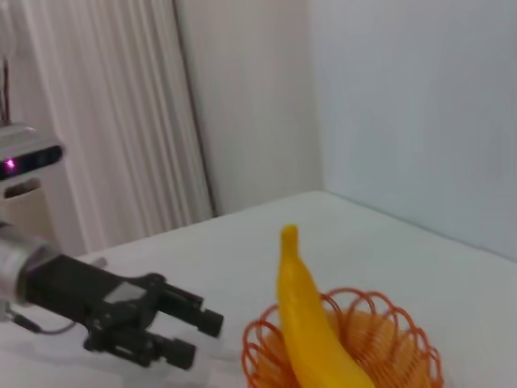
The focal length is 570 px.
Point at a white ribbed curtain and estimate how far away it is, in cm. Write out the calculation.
Location: (111, 121)
Edges: (54, 126), (187, 93)
Apparent span = sqrt((187 - 54)**2 + (126 - 93)**2) = 137 px
Physical span ~ 35.1 cm
Depth = focal length * physical span / apparent span = 570 * 35.1 / 137 = 146.0 cm
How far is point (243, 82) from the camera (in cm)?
120.7
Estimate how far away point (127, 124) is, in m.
1.545
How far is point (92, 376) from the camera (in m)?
0.475
